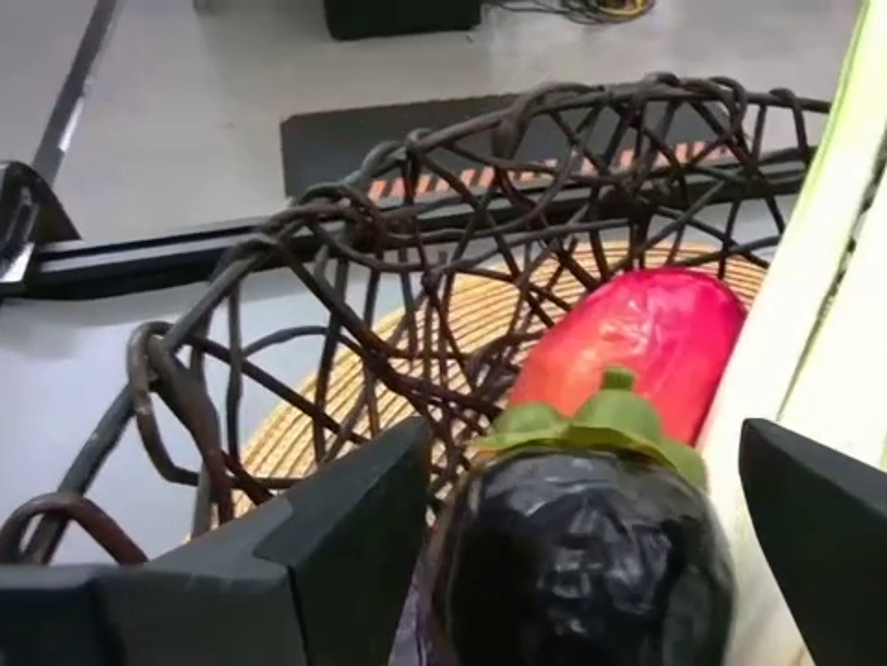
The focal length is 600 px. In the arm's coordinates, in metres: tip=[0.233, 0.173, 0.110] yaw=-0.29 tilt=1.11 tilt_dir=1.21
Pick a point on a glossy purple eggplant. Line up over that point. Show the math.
Glossy purple eggplant: pixel (575, 567)
Spot straight below the gripper: (582, 462)
Error right in the image ≈ -0.002 m
Error up in the image ≈ -0.020 m
Image right, in the arm's axes = (cos(yaw), sin(yaw)) = (cos(-0.29), sin(-0.29)) = (0.958, -0.286)
Image up, in the arm's axes = (-sin(yaw), cos(yaw)) = (0.286, 0.958)
Move = error right · image right + error up · image up = -0.002 · (0.958, -0.286) + (-0.020) · (0.286, 0.958) = (-0.008, -0.019) m
New position = tip + move = (0.233, 0.173) + (-0.008, -0.019) = (0.225, 0.154) m
Length of the move = √((-0.008)² + (-0.019)²) = 0.021 m
Lined up before the move (within 0.02 m)? 0.021 ≥ 0.02, so no
